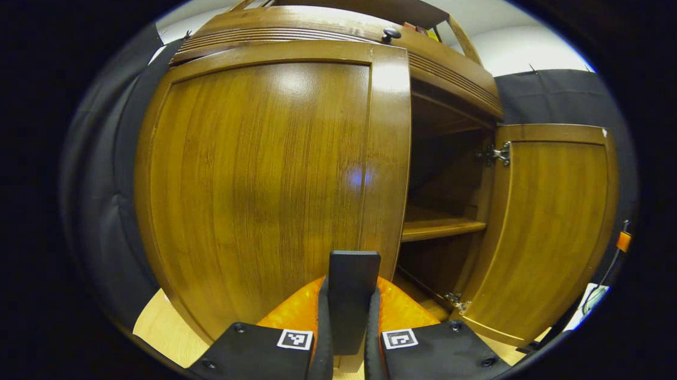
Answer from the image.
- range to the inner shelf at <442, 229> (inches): 9.8
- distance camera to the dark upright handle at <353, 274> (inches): 4.3
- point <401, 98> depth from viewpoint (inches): 5.3
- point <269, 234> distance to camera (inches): 5.6
